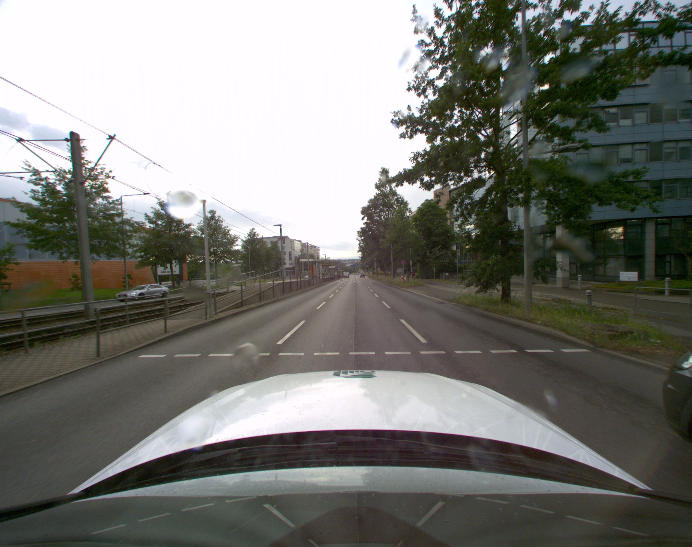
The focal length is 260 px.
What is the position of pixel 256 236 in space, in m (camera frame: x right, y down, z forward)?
(-24.75, -9.24, 67.99)

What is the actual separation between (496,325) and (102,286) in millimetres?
49732

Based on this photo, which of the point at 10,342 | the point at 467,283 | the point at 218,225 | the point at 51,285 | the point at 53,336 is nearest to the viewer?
the point at 10,342

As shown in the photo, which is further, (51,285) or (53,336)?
(51,285)

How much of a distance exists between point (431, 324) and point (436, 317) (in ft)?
4.73

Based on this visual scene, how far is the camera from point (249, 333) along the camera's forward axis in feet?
22.9

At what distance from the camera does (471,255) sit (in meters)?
11.1

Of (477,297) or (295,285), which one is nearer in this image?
(477,297)

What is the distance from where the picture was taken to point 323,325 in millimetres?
7929

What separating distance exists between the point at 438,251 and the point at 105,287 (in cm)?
5020

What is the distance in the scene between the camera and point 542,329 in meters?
6.67

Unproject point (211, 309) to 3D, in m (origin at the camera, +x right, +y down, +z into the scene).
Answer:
(-4.97, 1.34, 9.25)

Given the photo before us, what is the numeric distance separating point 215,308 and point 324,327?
4905 mm

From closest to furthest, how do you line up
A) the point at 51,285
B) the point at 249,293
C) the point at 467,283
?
the point at 467,283, the point at 249,293, the point at 51,285

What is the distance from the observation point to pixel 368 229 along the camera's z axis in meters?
39.1

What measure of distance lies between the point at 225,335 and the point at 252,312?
450cm

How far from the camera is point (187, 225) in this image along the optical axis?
1469 inches

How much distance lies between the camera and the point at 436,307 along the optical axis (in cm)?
1155

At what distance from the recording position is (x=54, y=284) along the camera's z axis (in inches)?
1299

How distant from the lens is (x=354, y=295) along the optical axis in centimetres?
1912

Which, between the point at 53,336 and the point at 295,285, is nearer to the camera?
the point at 53,336

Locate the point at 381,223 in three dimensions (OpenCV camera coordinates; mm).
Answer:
(4475, -6809, 37291)

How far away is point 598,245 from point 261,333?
3507 centimetres
